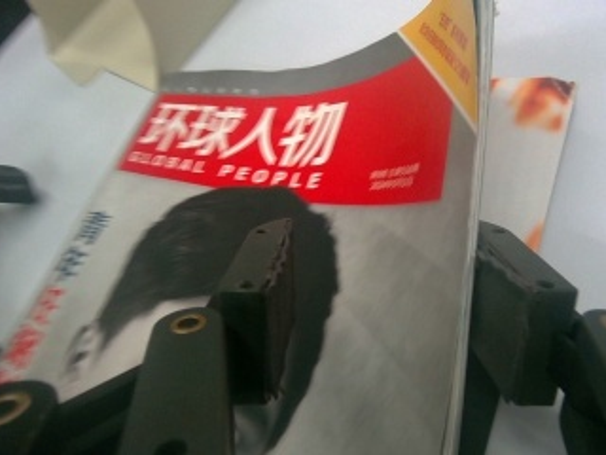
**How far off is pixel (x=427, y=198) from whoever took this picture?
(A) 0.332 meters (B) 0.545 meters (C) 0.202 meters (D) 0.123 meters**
(D)

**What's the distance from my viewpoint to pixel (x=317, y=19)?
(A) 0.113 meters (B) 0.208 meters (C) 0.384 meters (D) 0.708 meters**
(B)

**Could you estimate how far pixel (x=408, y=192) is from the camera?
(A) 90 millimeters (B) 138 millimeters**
(B)

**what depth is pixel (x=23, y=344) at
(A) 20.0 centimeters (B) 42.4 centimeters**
(A)

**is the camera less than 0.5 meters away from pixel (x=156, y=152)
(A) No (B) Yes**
(B)

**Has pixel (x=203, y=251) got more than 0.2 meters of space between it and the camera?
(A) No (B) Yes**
(A)

